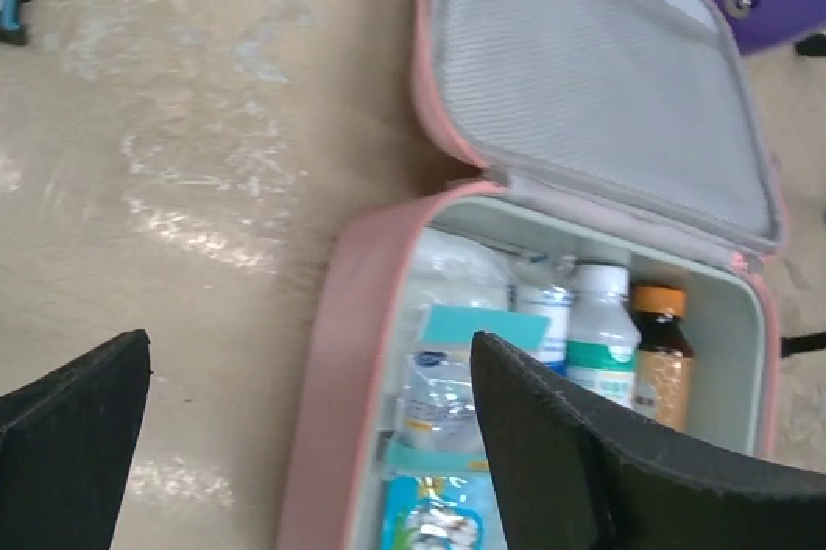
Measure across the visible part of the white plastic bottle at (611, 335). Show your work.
True span ≈ 4.0 cm
Edges: (570, 330), (639, 339)
Apparent span = √((639 - 570)² + (339 - 330)²) = 70 px
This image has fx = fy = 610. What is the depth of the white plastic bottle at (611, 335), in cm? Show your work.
Distance = focal length · true span / apparent span = 610 · 4.0 / 70 = 34.9 cm
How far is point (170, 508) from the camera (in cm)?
29.1
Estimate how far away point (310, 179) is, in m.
0.324
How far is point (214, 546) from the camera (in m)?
0.298
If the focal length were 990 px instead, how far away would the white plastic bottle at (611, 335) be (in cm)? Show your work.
Distance = focal length · true span / apparent span = 990 · 4.0 / 70 = 56.6 cm
